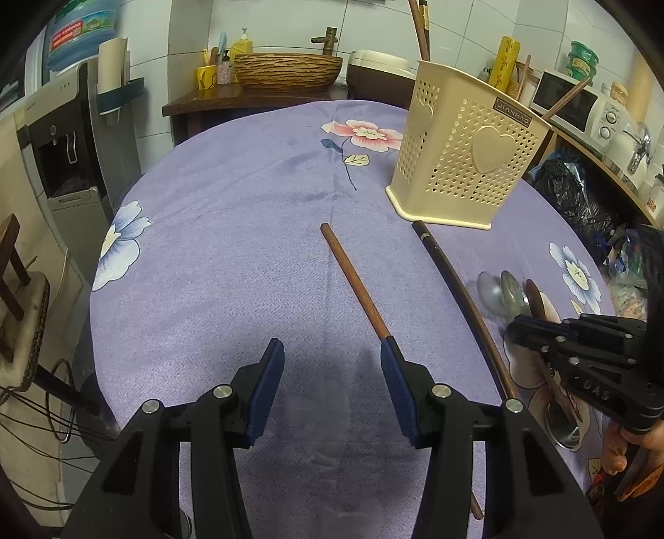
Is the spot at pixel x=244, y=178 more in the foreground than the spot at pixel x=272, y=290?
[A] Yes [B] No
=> B
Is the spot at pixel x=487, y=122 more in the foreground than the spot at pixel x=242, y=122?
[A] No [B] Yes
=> B
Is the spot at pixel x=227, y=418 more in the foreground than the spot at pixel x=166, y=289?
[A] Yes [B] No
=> A
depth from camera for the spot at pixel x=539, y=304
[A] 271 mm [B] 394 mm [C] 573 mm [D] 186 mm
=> D
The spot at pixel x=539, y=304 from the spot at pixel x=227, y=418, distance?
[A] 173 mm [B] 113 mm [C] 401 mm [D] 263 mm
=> D
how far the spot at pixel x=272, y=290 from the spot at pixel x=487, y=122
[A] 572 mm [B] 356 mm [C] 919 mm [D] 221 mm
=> D
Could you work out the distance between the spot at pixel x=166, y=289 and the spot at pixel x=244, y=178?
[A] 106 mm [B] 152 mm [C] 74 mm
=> B
